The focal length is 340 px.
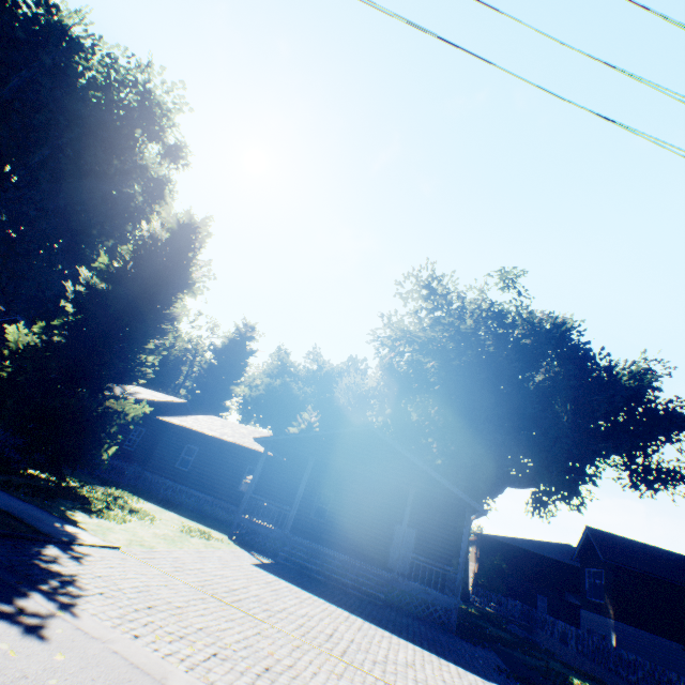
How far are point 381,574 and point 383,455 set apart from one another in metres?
4.77

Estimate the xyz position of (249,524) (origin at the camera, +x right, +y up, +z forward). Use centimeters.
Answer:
(-433, -853, 1602)

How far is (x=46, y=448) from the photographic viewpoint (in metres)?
13.0

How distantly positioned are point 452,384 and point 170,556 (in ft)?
97.9

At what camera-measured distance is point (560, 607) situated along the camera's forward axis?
4044 cm

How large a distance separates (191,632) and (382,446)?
1244 centimetres

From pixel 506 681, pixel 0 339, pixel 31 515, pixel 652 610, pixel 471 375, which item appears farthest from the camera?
pixel 471 375

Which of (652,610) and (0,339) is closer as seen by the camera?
(0,339)

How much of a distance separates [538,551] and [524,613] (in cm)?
1445

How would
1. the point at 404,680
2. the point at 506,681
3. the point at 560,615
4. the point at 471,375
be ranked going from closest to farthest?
the point at 404,680, the point at 506,681, the point at 471,375, the point at 560,615

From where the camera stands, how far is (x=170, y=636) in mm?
4777

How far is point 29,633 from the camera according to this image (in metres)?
3.77

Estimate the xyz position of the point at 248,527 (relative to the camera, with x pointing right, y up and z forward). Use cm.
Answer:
(-479, -945, 1753)

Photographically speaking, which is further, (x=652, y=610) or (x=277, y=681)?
(x=652, y=610)

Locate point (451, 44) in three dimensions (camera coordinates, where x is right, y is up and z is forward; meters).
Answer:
(1.54, 4.23, 4.86)

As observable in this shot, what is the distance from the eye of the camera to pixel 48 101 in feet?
79.0

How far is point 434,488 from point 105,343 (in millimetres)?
15305

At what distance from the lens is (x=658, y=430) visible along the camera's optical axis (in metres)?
27.2

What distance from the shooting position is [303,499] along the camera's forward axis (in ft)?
68.4

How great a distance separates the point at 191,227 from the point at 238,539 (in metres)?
15.2

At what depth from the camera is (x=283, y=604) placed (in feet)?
28.0

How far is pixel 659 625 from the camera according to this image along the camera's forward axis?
22094 mm

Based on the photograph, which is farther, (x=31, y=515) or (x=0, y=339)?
(x=0, y=339)
